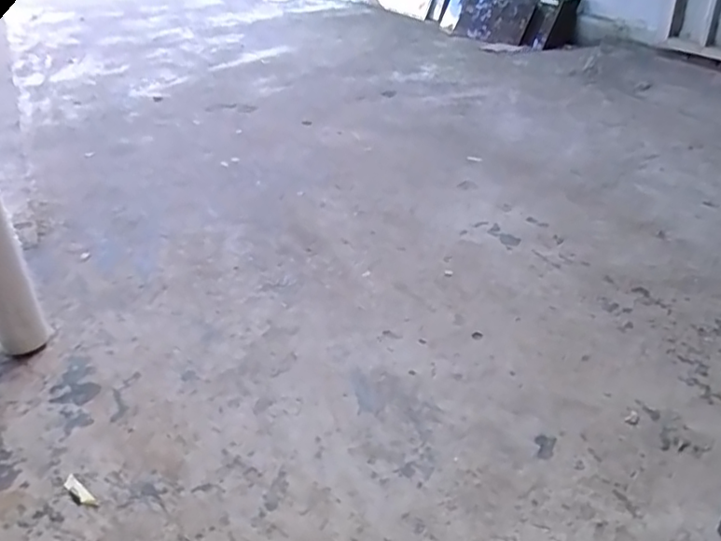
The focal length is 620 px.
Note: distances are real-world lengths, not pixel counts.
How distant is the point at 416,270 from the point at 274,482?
760 millimetres

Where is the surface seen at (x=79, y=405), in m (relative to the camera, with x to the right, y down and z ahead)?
(-0.564, 0.271, 1.264)

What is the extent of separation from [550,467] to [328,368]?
0.487m

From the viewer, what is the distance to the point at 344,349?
1380 millimetres

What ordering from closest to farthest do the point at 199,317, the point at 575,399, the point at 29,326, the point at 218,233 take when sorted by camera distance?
the point at 575,399, the point at 29,326, the point at 199,317, the point at 218,233

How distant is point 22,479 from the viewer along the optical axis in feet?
3.642

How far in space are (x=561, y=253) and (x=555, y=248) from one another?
0.073ft

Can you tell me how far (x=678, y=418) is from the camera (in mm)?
1136

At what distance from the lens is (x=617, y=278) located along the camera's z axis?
155.4cm

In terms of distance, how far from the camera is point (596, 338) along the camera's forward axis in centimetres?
133.8

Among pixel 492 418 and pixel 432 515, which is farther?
pixel 492 418

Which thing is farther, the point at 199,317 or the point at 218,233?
the point at 218,233

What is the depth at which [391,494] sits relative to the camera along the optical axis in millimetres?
1042

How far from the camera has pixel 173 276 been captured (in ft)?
5.403

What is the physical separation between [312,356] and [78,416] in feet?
1.574

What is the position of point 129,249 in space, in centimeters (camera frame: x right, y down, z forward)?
(-66.0, -6.0, 179.1)

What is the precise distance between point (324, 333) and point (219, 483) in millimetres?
443

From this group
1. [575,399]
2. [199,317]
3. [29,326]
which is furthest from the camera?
[199,317]

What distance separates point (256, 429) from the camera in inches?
46.72

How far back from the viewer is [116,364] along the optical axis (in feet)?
4.514

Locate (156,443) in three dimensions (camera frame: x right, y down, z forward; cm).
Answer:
(-38.3, 32.5, 117.8)

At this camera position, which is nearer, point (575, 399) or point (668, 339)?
point (575, 399)

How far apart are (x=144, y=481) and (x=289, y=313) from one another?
525mm
